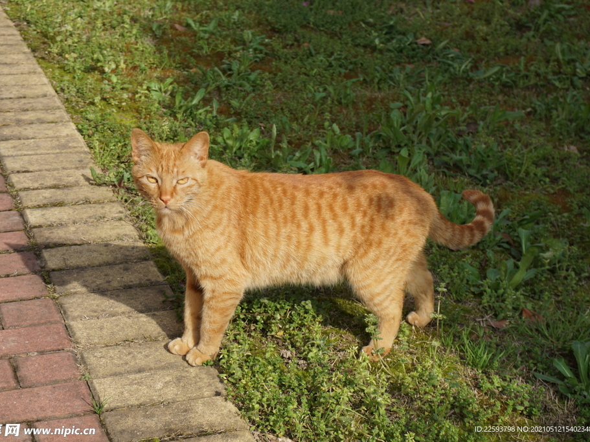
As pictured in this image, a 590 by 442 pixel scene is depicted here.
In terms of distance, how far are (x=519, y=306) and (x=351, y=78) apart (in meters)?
3.67

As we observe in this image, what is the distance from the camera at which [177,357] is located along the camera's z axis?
3.44 metres

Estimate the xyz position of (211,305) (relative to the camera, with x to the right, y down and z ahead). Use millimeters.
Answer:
(-487, 495, 3394)

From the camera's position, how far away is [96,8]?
7.07 meters

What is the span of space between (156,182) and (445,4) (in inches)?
253

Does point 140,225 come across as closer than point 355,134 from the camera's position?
Yes

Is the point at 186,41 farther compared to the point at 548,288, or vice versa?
the point at 186,41

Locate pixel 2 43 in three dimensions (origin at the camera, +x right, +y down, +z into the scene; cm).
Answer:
(-323, -196, 640)

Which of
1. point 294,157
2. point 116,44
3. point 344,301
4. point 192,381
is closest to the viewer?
point 192,381

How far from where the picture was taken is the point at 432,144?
5.76m

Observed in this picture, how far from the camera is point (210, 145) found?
17.1 ft

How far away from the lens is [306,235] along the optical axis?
358 cm

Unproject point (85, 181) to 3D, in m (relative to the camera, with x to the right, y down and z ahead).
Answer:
(-1.70, -0.32, 4.70)

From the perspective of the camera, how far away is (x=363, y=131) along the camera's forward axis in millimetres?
5854

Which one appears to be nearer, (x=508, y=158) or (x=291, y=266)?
(x=291, y=266)

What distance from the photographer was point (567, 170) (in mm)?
5698

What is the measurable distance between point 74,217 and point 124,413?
1.86 m

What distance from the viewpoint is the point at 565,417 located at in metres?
3.44

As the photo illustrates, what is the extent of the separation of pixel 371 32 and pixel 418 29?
0.65 meters

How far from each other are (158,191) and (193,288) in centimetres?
65

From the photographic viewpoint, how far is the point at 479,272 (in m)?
4.55

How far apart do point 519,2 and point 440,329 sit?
6213 mm

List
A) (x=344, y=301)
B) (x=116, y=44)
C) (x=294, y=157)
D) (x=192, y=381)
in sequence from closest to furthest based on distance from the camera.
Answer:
1. (x=192, y=381)
2. (x=344, y=301)
3. (x=294, y=157)
4. (x=116, y=44)
